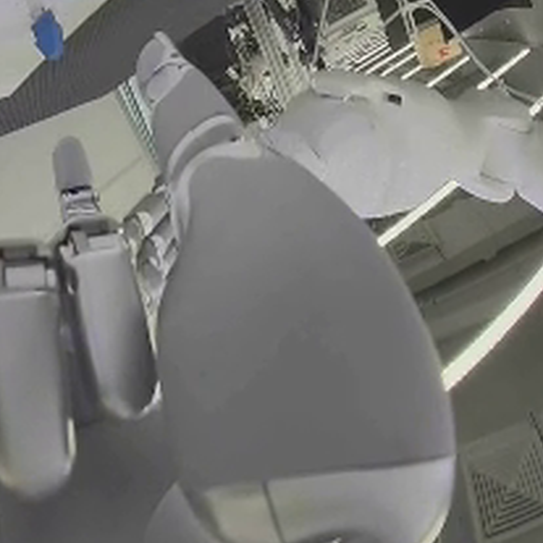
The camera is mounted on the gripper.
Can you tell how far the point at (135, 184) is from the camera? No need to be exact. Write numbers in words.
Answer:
One hundred thirty-two centimetres.
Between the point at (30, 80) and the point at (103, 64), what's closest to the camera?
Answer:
The point at (30, 80).
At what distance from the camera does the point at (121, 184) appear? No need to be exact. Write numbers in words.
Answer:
One hundred twenty-six centimetres.
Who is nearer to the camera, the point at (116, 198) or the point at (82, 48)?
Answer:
The point at (82, 48).
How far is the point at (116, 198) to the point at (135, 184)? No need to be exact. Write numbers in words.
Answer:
Eleven centimetres.
